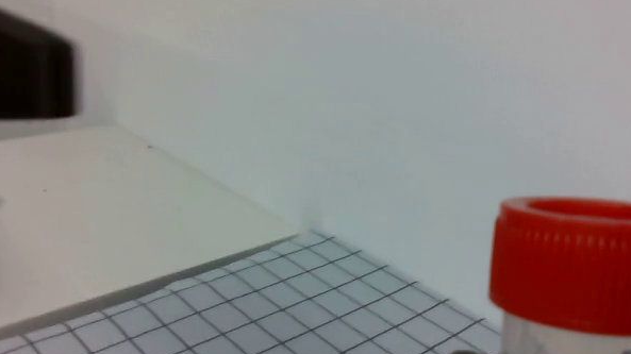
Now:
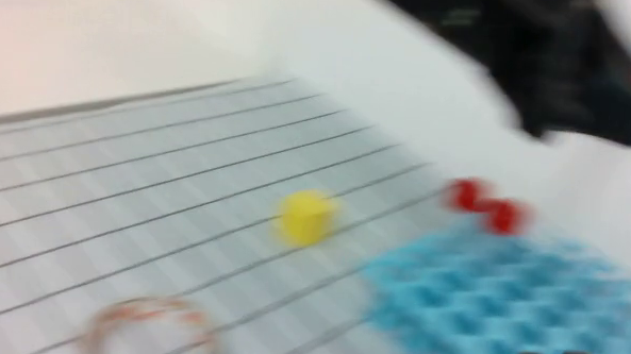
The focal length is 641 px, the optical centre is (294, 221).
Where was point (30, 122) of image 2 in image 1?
[82, 319]
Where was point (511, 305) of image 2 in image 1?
out of view
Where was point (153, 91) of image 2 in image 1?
[200, 266]
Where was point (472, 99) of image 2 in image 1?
hidden
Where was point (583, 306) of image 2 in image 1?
out of view
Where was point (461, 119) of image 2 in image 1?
hidden
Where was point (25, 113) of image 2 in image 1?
[77, 308]
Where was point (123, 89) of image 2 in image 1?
[172, 267]
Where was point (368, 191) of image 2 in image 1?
out of view
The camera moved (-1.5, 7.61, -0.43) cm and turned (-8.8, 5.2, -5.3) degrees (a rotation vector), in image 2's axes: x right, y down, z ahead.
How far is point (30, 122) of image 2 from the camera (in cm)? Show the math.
In image 1: (82, 319)
Lens distortion: small
With the camera's turn undone = (82, 319) rotated by (8.8, -5.2, 5.3) degrees = (14, 198)
Parallax in y = 198 - 122 = 76 px
Pixels from centre = 198 - 221 = -23 px
Depth = (focal length * move down - pixels from centre * move ahead) / parallax = (641 * 7.61 - (-23) * (-0.43)) / 76 = (4878.01 - 9.89) / 76 = 4868.12 / 76 = 64.1 cm
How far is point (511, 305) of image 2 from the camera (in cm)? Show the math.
In image 1: out of view, so can't triangulate
Depth by eye ≈ 46.6 cm
